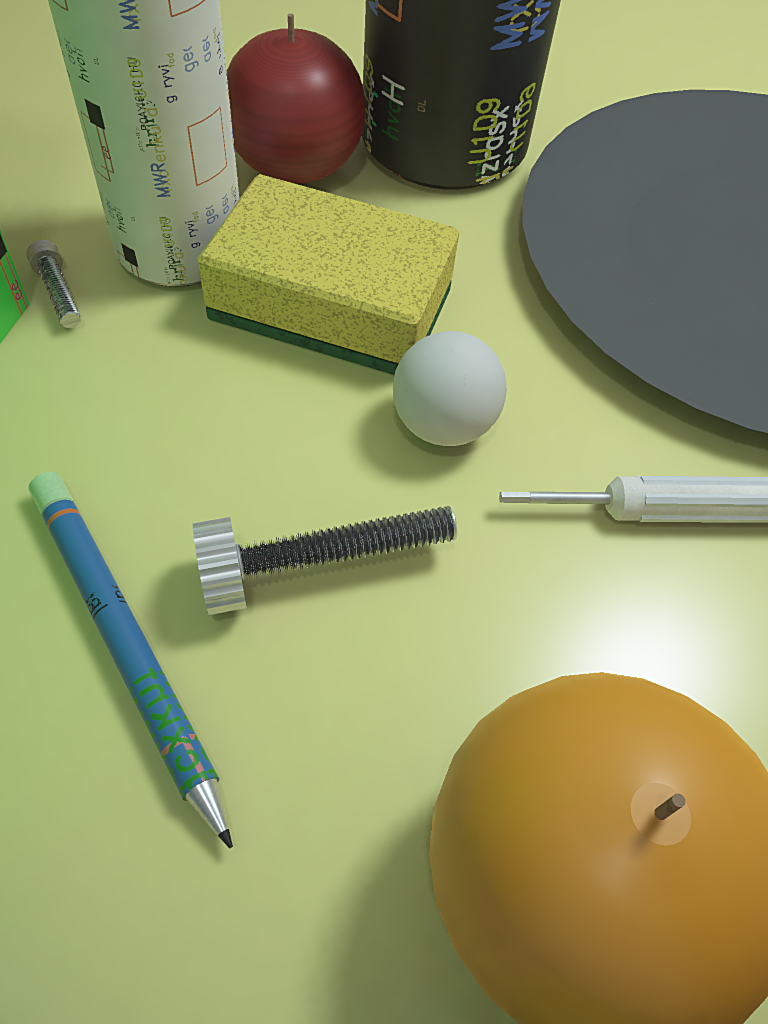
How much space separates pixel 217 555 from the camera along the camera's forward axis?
247mm

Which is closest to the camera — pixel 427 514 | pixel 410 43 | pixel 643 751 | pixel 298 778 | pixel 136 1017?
pixel 643 751

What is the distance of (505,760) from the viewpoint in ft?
0.594

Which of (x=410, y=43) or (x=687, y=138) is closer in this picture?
(x=410, y=43)

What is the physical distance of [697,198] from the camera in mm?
388

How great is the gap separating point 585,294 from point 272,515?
0.156 m

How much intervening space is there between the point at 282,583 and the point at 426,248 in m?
0.139

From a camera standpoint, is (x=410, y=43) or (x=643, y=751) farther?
(x=410, y=43)

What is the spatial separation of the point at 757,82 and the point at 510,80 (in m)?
0.192

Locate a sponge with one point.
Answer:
[328, 273]

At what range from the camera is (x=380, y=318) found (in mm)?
302

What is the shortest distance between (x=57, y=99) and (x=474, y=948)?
1.354 feet

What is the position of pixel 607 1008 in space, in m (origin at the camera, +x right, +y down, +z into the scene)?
(0.042, 0.094, 0.160)

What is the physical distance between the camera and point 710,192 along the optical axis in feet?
1.284

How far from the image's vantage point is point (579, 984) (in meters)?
0.161

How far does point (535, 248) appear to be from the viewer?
0.348 metres

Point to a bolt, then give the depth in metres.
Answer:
[53,280], 0.328 metres

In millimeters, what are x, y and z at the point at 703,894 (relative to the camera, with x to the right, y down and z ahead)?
(60, 72, 160)

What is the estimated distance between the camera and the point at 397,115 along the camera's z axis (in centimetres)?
36.0
